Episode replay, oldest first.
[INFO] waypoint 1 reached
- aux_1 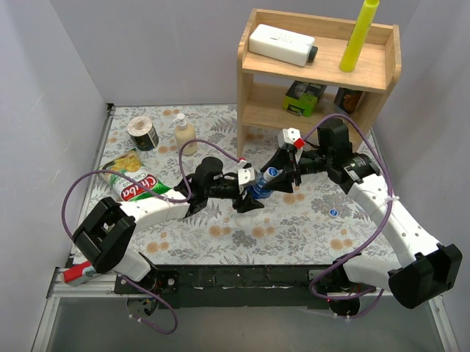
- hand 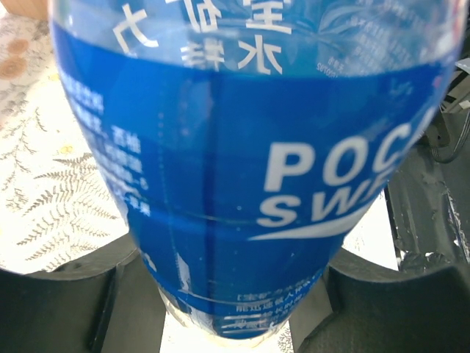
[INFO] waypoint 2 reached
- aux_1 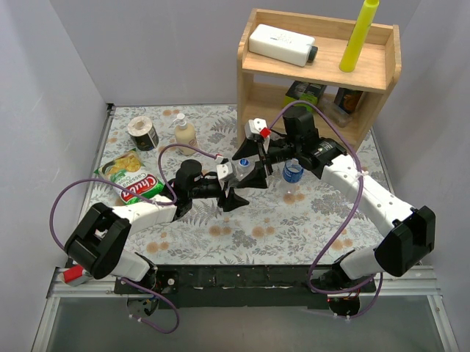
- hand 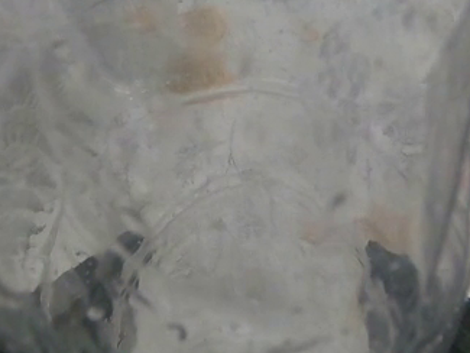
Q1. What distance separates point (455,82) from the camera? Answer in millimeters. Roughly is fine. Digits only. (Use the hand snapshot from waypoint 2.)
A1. 334

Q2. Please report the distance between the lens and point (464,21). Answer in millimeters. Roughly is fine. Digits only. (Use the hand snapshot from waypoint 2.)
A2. 358

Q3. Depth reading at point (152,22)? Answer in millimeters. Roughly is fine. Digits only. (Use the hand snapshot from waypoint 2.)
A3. 292

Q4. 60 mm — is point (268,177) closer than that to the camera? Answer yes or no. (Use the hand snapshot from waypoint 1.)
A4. Yes

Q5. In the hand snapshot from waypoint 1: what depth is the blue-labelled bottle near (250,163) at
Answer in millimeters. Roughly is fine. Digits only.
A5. 45

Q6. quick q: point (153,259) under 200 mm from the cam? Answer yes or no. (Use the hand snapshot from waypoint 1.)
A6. Yes

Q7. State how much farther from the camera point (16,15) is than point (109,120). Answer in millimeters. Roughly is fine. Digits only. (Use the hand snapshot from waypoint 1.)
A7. 378

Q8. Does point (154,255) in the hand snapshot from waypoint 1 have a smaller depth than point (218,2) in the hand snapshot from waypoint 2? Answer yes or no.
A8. Yes

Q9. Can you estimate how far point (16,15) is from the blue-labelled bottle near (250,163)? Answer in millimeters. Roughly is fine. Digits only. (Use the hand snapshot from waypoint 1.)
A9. 553

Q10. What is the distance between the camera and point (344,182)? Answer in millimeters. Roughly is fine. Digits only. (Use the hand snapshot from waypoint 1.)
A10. 50

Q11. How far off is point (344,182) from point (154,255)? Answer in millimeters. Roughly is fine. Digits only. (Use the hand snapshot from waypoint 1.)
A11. 44

